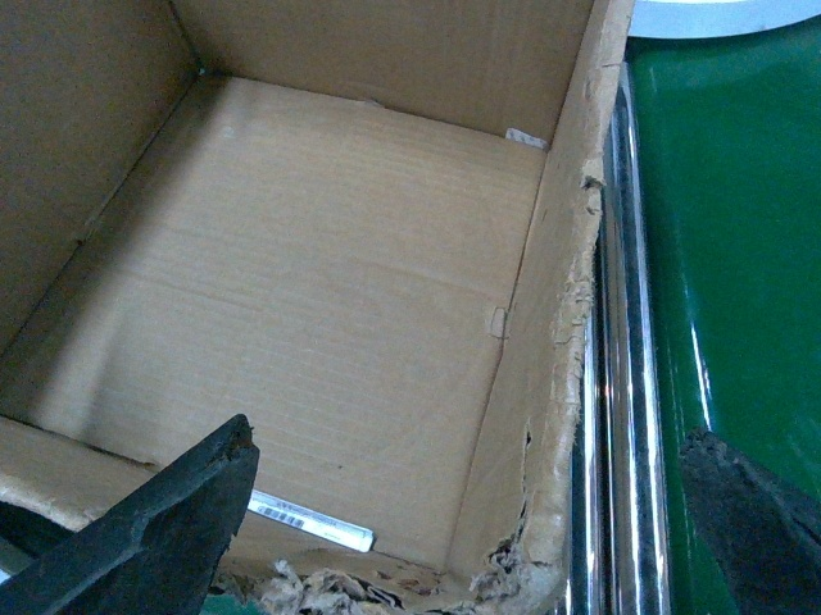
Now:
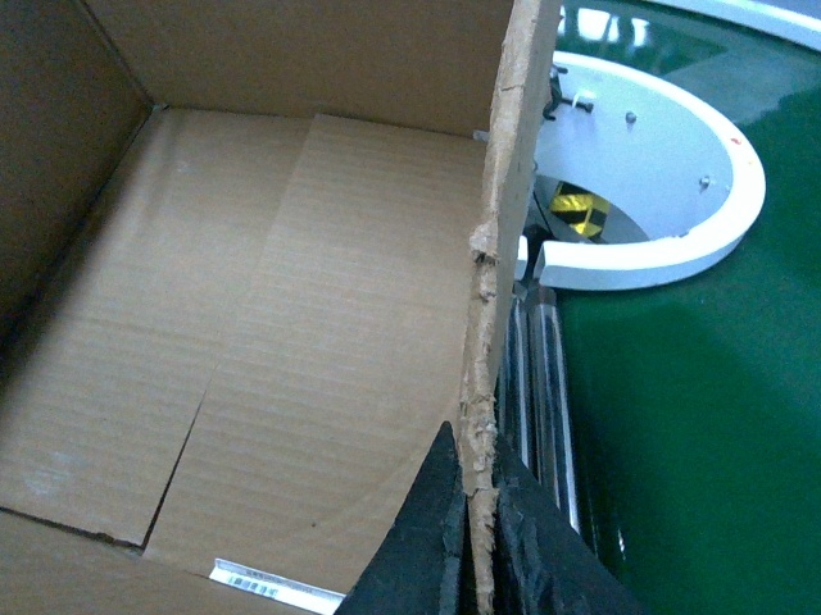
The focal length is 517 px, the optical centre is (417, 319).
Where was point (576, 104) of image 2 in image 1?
out of view
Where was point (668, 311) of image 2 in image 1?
[765, 55]
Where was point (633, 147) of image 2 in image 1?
out of view
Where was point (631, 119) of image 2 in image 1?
out of view
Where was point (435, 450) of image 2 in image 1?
on the gripper
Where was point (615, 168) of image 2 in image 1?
out of view
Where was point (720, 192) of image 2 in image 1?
out of view
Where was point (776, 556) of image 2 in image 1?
out of view
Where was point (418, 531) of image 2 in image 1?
on the gripper
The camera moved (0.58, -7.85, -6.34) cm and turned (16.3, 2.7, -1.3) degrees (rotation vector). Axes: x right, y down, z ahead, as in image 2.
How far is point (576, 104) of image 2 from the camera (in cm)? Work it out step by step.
Same point in image 1: out of view, so can't triangulate
Depth by eye ~ 91.4 cm
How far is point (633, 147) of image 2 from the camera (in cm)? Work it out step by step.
Same point in image 1: out of view, so can't triangulate
Depth by eye ~ 89.6 cm
